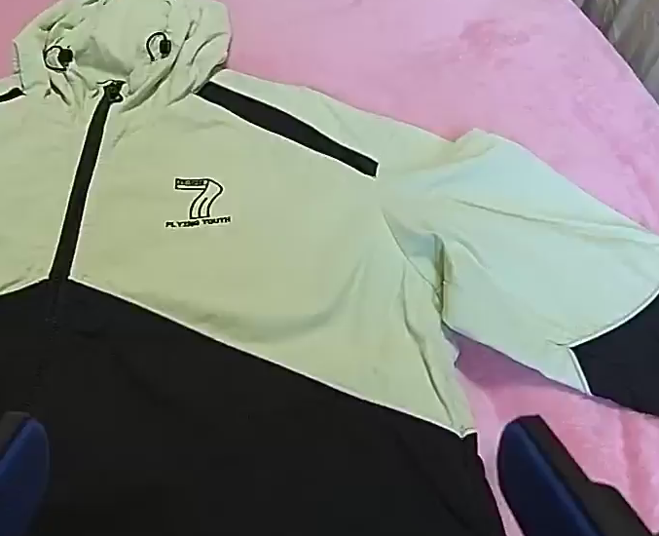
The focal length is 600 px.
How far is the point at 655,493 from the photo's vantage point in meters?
0.33

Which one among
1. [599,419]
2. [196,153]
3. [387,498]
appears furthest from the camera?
[196,153]

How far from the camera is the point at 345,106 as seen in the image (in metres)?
0.56

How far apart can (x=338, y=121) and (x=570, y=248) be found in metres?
0.23

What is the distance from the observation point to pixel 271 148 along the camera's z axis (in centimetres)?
50.5

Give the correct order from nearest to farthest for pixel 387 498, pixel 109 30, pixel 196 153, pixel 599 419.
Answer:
1. pixel 387 498
2. pixel 599 419
3. pixel 196 153
4. pixel 109 30

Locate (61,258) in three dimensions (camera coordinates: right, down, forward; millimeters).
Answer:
(-195, -6, 407)

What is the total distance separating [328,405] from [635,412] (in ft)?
0.71

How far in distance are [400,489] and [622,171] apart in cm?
41.3

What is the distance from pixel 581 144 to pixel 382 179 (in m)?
0.24

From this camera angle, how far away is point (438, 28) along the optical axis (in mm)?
705

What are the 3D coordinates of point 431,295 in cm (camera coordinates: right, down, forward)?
(7.2, 1.9, 41.5)

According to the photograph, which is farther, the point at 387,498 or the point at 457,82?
the point at 457,82

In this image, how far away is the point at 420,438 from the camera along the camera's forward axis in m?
0.34

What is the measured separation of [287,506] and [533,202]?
325mm

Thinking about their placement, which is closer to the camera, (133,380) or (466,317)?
(133,380)

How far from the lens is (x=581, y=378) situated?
384 millimetres

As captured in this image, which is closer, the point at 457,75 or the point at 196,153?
the point at 196,153

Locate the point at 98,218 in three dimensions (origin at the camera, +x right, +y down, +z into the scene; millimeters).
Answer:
(-178, -38, 438)

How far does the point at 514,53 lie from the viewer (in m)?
0.68

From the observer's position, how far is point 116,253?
1.366ft

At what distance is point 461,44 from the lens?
2.245ft

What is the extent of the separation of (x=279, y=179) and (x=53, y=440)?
0.27 meters
